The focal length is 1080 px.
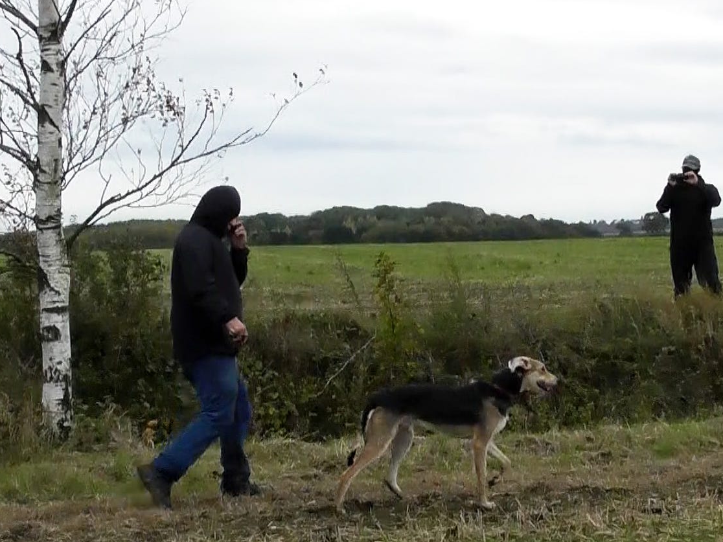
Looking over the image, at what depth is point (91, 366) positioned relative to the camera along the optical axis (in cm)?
1469

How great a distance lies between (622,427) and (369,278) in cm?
752

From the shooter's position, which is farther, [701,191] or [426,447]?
[701,191]

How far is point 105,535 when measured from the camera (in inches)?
291

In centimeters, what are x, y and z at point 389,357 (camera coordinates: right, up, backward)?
(38, -117, -1469)

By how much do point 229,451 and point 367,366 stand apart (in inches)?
242

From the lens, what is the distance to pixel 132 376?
1475 centimetres

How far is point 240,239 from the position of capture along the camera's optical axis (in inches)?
346

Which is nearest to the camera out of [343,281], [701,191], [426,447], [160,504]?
[160,504]

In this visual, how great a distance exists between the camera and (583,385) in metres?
14.7

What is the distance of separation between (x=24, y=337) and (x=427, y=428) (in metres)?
7.84

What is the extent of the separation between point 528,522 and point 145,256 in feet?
29.8

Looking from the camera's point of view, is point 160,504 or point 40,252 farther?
point 40,252

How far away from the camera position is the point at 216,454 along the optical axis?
37.5ft

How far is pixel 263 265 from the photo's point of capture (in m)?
27.9

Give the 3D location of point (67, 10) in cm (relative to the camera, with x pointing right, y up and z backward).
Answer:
(-312, 277, -1160)

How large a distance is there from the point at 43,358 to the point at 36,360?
2419mm

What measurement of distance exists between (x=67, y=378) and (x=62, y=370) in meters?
0.12

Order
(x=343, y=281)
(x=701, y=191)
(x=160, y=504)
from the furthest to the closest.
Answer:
(x=343, y=281), (x=701, y=191), (x=160, y=504)

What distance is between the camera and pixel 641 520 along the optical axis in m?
7.12

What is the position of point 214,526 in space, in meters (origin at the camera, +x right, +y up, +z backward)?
(-1.02, -1.77, -7.52)

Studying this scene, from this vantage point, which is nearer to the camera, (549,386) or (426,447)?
(549,386)

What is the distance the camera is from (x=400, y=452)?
8.72m
